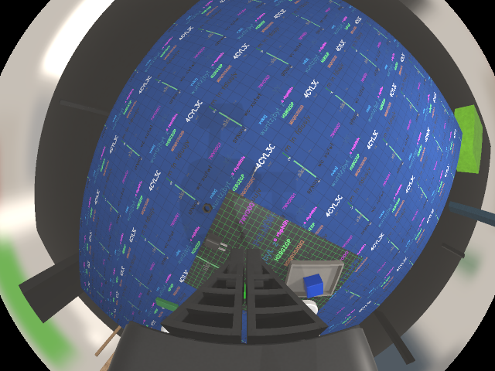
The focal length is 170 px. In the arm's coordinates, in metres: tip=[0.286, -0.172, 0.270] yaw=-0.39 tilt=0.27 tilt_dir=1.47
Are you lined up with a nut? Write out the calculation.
Nut: at (204, 208)
Going straight down, the gripper lands at: (256, 192)
Gap right in the picture ≈ -0.112 m
Gap up in the picture ≈ -0.038 m
Picture right, in the arm's axes = (cos(yaw), sin(yaw)) = (cos(-0.39), sin(-0.39)) = (0.925, -0.380)
Picture up, in the arm's axes = (-sin(yaw), cos(yaw)) = (0.380, 0.925)
Move = gap right × picture right + gap up × picture up = -0.112 × (0.925, -0.380) + (-0.038) × (0.380, 0.925) = (-0.118, 0.007) m
Target = tip + move = (0.286, -0.172) + (-0.118, 0.007) = (0.168, -0.165) m
Length of the move = √((-0.118)² + 0.007²) = 0.118 m
Lined up (within 0.02 m)? 0.118 ≥ 0.02, so no
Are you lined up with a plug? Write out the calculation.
Plug: at (214, 242)
Going straight down, the gripper lands at: (256, 192)
Gap right in the picture ≈ -0.084 m
Gap up in the picture ≈ -0.105 m
Picture right, in the arm's axes = (cos(yaw), sin(yaw)) = (cos(-0.39), sin(-0.39)) = (0.925, -0.380)
Picture up, in the arm's axes = (-sin(yaw), cos(yaw)) = (0.380, 0.925)
Move = gap right × picture right + gap up × picture up = -0.084 × (0.925, -0.380) + (-0.105) × (0.380, 0.925) = (-0.118, -0.065) m
Target = tip + move = (0.286, -0.172) + (-0.118, -0.065) = (0.168, -0.237) m
Length of the move = √((-0.118)² + (-0.065)²) = 0.135 m
Lined up (within 0.02 m)? 0.135 ≥ 0.02, so no
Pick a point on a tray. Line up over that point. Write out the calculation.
Tray: at (303, 272)
Going straight down, the gripper lands at: (256, 192)
Gap right in the picture ≈ 0.125 m
Gap up in the picture ≈ -0.199 m
Picture right, in the arm's axes = (cos(yaw), sin(yaw)) = (cos(-0.39), sin(-0.39)) = (0.925, -0.380)
Picture up, in the arm's axes = (-sin(yaw), cos(yaw)) = (0.380, 0.925)
Move = gap right × picture right + gap up × picture up = 0.125 × (0.925, -0.380) + (-0.199) × (0.380, 0.925) = (0.040, -0.232) m
Target = tip + move = (0.286, -0.172) + (0.040, -0.232) = (0.326, -0.404) m
Length of the move = √(0.040² + (-0.232)²) = 0.235 m
Lined up already (within 0.02 m)? 0.235 ≥ 0.02, so no
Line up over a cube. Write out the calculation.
Cube: at (313, 285)
Going straight down, the gripper lands at: (256, 192)
Gap right in the picture ≈ 0.143 m
Gap up in the picture ≈ -0.211 m
Picture right, in the arm's axes = (cos(yaw), sin(yaw)) = (cos(-0.39), sin(-0.39)) = (0.925, -0.380)
Picture up, in the arm's axes = (-sin(yaw), cos(yaw)) = (0.380, 0.925)
Move = gap right × picture right + gap up × picture up = 0.143 × (0.925, -0.380) + (-0.211) × (0.380, 0.925) = (0.052, -0.250) m
Target = tip + move = (0.286, -0.172) + (0.052, -0.250) = (0.338, -0.422) m
Length of the move = √(0.052² + (-0.250)²) = 0.255 m
Lined up already (within 0.02 m)? 0.255 ≥ 0.02, so no
